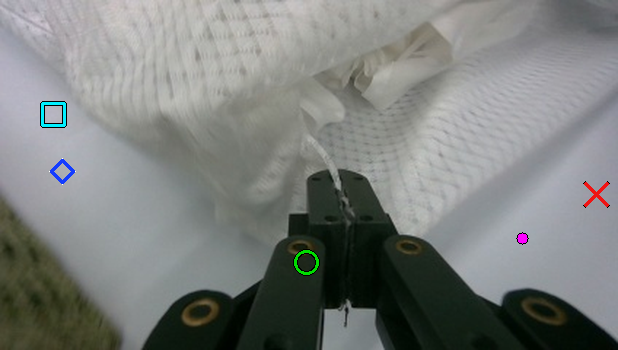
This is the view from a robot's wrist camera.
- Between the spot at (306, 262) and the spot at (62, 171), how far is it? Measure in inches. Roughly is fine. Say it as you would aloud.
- seven inches
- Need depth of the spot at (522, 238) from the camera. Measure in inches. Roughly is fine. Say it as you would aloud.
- six inches
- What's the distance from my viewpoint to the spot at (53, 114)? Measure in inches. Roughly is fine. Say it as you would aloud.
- seven inches
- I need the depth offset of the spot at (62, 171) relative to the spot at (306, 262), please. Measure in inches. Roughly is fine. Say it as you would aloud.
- four inches
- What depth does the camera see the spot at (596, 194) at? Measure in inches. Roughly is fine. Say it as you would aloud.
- six inches
